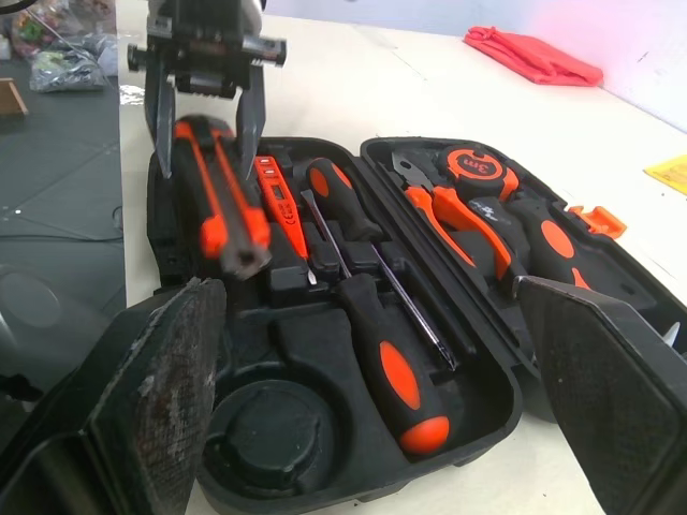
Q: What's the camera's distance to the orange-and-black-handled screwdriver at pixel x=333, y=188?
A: I'd estimate 29.1 cm.
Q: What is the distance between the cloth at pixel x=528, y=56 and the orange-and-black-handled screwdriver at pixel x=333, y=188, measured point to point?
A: My estimate is 60.3 cm.
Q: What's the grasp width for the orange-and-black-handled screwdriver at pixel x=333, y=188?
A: Looks like 2.4 cm.
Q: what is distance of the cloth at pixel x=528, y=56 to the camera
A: The camera is 71.2 cm from the cloth at pixel x=528, y=56.
